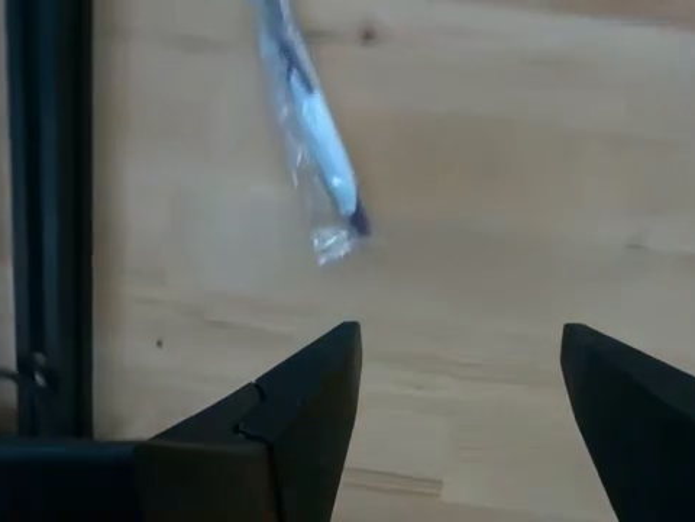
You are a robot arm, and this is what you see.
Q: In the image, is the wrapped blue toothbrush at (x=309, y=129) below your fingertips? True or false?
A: False.
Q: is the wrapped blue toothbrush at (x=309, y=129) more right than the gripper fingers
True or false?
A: False.
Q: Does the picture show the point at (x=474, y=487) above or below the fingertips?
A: Below.
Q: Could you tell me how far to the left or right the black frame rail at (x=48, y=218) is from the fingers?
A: 6.5 inches to the left.
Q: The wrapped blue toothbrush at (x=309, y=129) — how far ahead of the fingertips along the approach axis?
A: Around 4.3 inches.
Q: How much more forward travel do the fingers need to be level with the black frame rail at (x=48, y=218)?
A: Around 3.7 inches.
